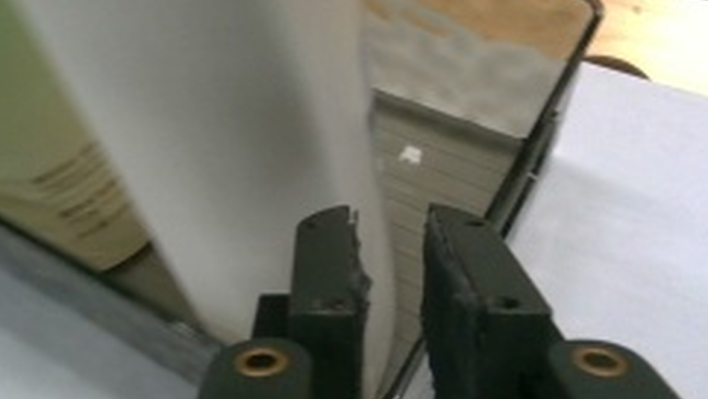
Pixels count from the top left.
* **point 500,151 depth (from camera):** 263 mm.
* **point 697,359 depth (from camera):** 211 mm.
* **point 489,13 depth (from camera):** 230 mm.
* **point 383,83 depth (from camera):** 285 mm.
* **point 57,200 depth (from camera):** 201 mm.
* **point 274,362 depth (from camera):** 72 mm.
